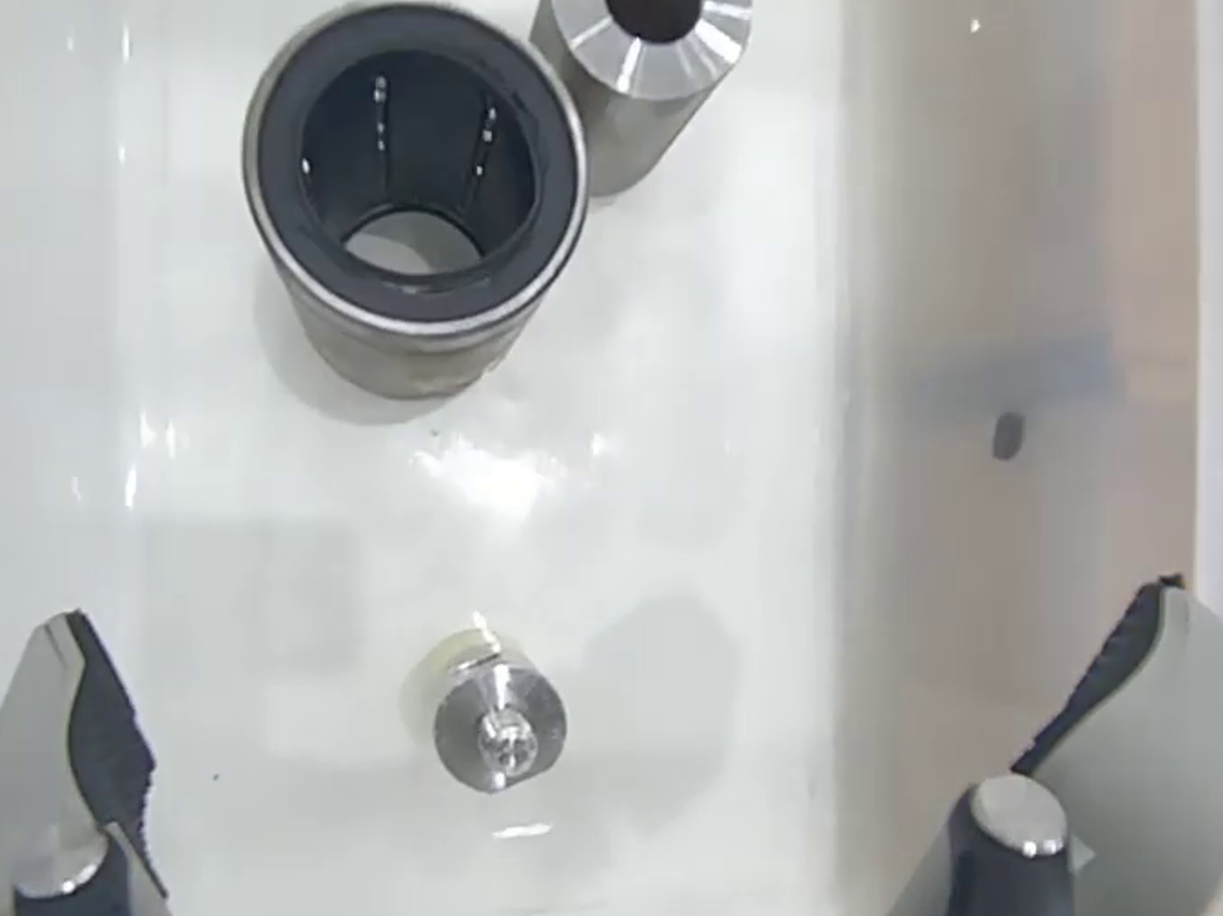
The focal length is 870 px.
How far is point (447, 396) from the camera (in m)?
0.199
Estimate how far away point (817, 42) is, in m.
0.209
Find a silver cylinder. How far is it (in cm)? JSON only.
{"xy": [645, 24], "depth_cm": 15.6}
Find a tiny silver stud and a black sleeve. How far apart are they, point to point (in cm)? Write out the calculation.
Tiny silver stud: pixel (498, 730), depth ~ 15.9 cm
Black sleeve: pixel (418, 198), depth ~ 18.1 cm
Offset across the image ~ 10.9 cm
Depth offset = 18.1 - 15.9 = 2.2 cm
Distance = sqrt(offset across the image**2 + depth offset**2) = sqrt(10.9**2 + 2.2**2) = 11.1 cm
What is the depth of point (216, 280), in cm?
18.9
